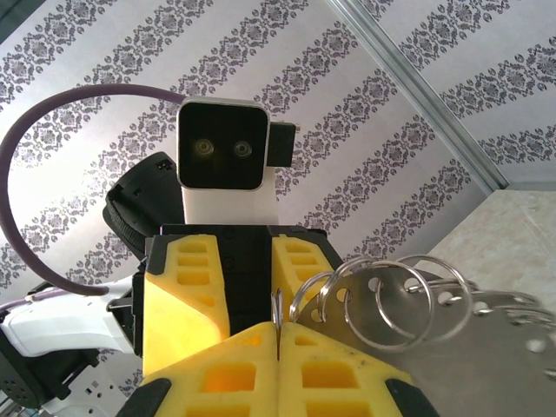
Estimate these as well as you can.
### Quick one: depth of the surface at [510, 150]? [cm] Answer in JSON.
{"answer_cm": 67.8}

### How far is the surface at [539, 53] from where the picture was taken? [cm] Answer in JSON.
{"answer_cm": 47.9}

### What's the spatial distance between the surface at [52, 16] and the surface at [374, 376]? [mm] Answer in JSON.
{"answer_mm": 906}

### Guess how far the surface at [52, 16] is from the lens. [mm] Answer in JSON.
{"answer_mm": 696}

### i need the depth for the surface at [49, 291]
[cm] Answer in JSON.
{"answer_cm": 37.1}

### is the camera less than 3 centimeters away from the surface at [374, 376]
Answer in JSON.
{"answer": false}

